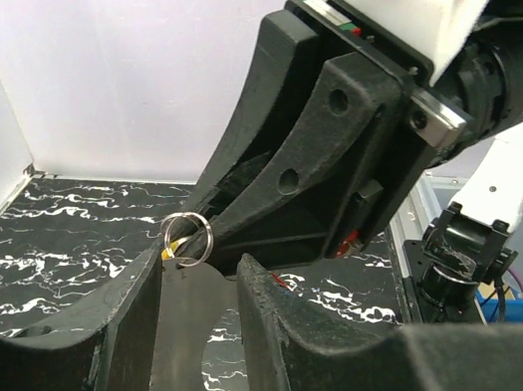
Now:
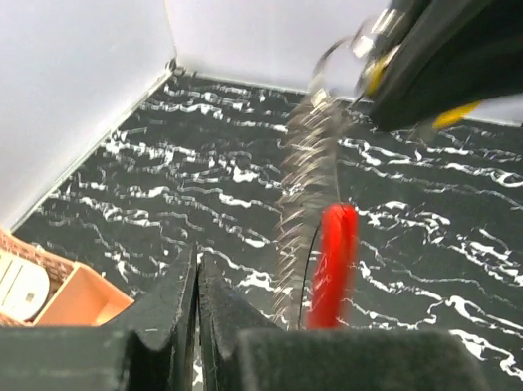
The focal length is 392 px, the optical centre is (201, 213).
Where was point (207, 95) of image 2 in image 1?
[71, 196]
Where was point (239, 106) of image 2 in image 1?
[104, 204]
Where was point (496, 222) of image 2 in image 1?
[337, 271]
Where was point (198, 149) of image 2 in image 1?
[70, 252]
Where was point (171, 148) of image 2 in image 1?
[41, 256]
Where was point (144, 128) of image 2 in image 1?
[8, 240]
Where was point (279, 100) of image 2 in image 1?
[141, 193]
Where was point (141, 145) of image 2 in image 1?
[8, 258]
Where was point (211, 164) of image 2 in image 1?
[85, 265]
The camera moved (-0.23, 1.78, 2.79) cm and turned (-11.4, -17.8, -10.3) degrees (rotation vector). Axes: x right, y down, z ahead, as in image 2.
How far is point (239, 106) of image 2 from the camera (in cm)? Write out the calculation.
In image 1: (104, 204)
Lens distortion: small
Without the rotation = (104, 204) rotated by (11.4, 17.8, 10.3) degrees = (237, 119)
Parallax in y = 119 − 106 = 13 px
Pixels from centre = 119 − 213 = -94 px
Depth = (focal length × move down − pixels from centre × move ahead) / parallax = (392 × 1.78 − (-94) × 2.79) / 13 = (697.76 − (-262.26)) / 13 = 960.02 / 13 = 73.8 cm
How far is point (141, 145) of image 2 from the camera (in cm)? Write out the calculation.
In image 1: (8, 258)
Lens distortion: small
Without the rotation = (8, 258) rotated by (11.4, 17.8, 10.3) degrees = (145, 157)
Parallax in y = 157 − 145 = 12 px
Pixels from centre = 157 − 213 = -56 px
Depth = (focal length × move down − pixels from centre × move ahead) / parallax = (392 × 1.78 − (-56) × 2.79) / 12 = (697.76 − (-156.24)) / 12 = 854 / 12 = 71.2 cm
